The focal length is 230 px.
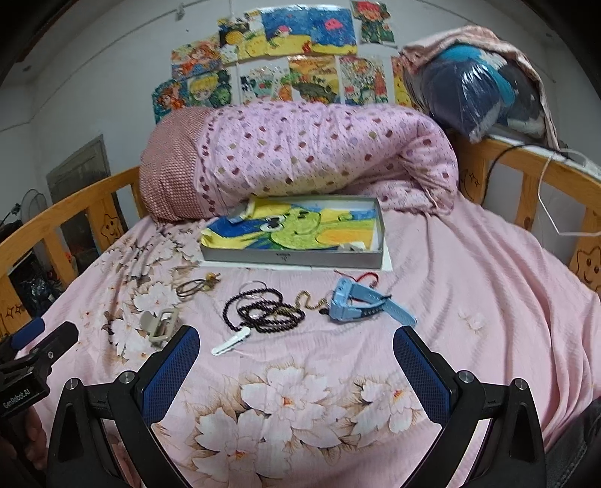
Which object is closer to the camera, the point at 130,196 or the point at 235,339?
the point at 235,339

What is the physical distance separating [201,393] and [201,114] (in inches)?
30.83

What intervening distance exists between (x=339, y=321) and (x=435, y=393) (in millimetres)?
217

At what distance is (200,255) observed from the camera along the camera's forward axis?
477 millimetres

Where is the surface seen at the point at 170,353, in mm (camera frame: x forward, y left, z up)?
(80, 52, -38)

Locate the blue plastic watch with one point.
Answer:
(353, 306)

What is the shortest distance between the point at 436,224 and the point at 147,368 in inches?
20.96

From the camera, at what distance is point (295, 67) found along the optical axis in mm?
900

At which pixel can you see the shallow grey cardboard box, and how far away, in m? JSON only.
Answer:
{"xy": [293, 257], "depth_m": 0.384}

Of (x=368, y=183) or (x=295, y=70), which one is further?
(x=295, y=70)

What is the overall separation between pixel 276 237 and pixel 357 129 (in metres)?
0.311

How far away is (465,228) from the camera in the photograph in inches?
15.25

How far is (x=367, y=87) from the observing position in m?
0.965

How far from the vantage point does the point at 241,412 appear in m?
0.183

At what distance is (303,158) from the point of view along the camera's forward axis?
0.500 meters

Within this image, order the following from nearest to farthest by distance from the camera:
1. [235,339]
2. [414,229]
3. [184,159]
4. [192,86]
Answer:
[235,339] → [414,229] → [184,159] → [192,86]

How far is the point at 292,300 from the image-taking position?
12.78 inches

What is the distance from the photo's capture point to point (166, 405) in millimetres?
66

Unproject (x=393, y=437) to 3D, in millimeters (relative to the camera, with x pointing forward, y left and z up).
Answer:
(144, -84, -152)
